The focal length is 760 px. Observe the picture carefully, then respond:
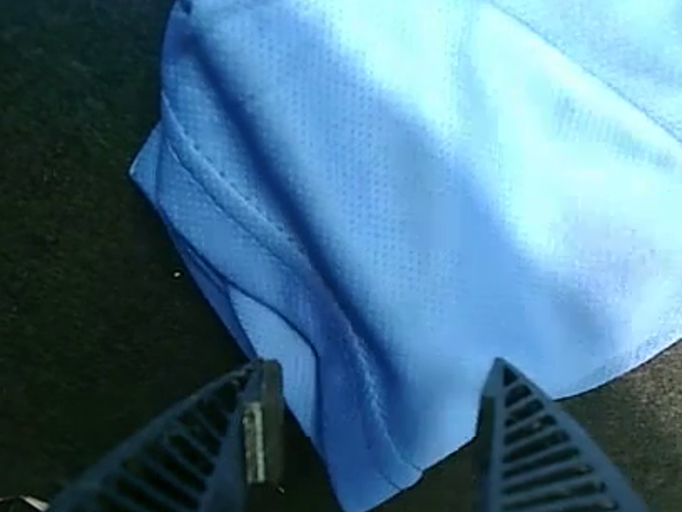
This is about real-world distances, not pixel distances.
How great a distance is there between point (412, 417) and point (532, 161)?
0.197 ft

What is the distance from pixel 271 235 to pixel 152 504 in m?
0.075

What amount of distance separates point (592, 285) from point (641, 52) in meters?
0.050

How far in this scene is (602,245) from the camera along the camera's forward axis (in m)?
0.167

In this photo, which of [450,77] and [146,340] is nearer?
[450,77]

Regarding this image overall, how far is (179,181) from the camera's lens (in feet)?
0.531

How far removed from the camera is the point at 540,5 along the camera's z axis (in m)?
0.157

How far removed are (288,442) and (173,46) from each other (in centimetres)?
10.9

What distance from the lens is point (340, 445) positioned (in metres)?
0.177

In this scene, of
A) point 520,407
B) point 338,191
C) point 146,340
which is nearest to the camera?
point 520,407

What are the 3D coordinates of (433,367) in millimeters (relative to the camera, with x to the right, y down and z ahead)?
(20, 24, 163)

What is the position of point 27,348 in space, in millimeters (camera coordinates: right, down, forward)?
(-81, 24, 193)

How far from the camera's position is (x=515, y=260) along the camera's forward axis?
164 mm

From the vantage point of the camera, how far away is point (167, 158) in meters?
0.161

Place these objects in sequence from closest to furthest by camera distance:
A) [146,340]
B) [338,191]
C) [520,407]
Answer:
1. [520,407]
2. [338,191]
3. [146,340]

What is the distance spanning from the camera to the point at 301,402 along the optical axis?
17.8cm

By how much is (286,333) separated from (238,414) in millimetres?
55

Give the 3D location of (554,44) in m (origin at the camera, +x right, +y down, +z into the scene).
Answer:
(0.044, -0.043, 0.160)

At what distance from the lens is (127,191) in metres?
0.177

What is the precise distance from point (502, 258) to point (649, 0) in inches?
2.34

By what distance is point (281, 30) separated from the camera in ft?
0.472

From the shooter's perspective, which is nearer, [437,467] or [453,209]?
[453,209]

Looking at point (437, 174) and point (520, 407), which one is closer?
point (520, 407)
